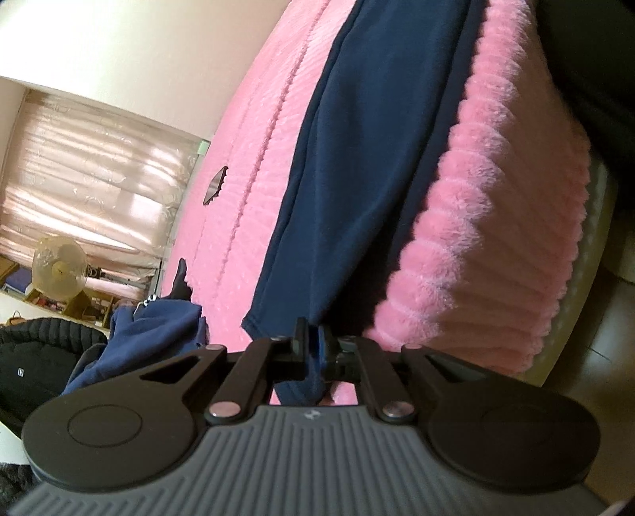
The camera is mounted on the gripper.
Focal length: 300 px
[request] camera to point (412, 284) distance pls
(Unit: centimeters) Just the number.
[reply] 14.2
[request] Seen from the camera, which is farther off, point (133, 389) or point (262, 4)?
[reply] point (262, 4)
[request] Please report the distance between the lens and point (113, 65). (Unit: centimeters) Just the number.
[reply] 100.3
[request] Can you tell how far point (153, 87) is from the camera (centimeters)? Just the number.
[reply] 114.9
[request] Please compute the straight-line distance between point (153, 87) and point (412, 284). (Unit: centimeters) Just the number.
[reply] 157.3
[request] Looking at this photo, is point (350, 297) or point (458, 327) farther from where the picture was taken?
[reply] point (350, 297)
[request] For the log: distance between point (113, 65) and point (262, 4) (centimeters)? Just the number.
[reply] 87.6
